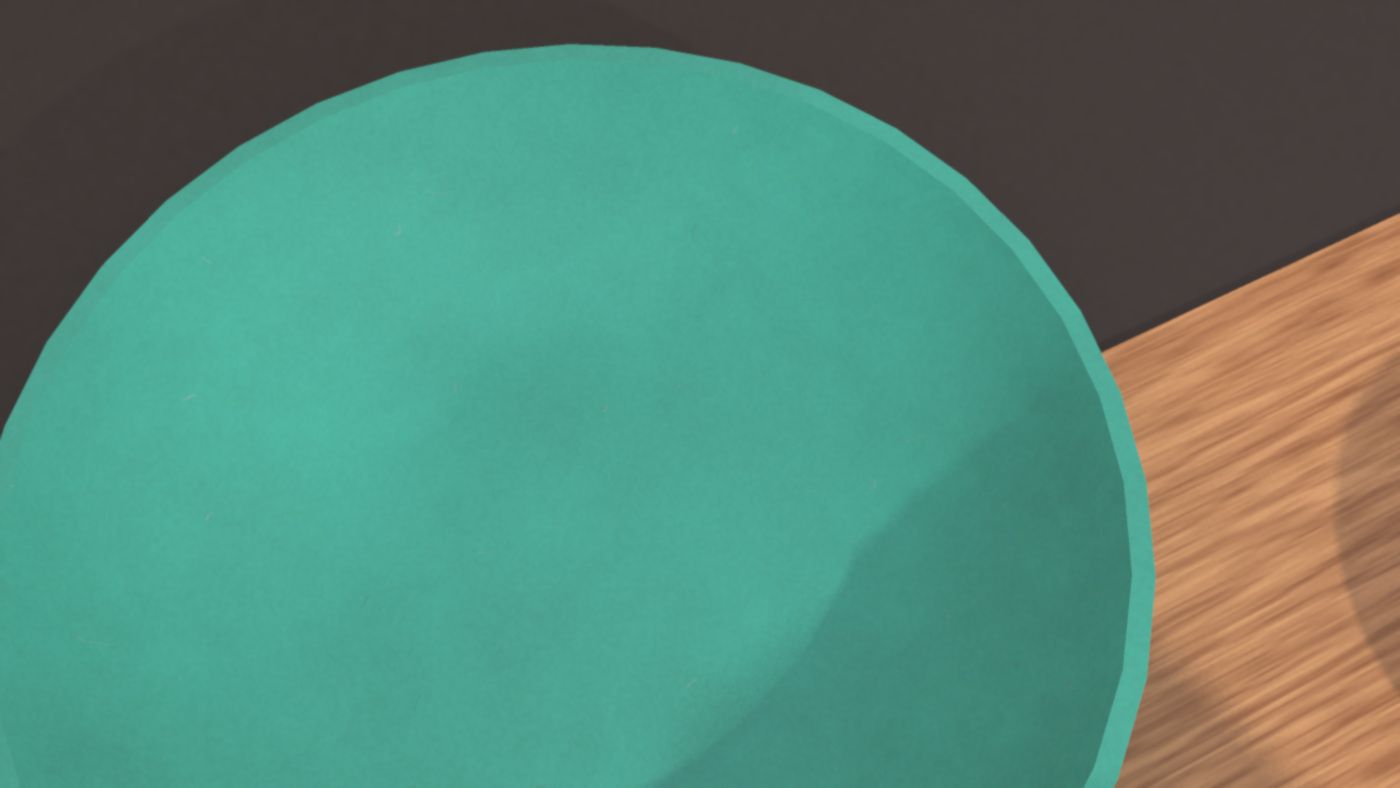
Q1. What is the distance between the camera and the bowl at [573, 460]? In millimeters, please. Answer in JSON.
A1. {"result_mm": 217}

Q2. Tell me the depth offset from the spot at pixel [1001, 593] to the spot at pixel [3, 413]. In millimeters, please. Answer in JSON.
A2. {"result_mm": 31}

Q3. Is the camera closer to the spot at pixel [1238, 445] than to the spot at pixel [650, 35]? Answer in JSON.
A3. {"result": true}

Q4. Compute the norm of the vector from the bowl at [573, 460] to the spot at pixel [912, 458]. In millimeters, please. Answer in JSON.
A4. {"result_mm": 52}

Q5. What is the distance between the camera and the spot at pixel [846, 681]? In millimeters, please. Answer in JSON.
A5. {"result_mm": 201}

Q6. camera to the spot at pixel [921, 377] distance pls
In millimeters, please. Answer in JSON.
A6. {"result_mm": 213}

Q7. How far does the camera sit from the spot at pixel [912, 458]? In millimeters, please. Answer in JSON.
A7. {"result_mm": 211}

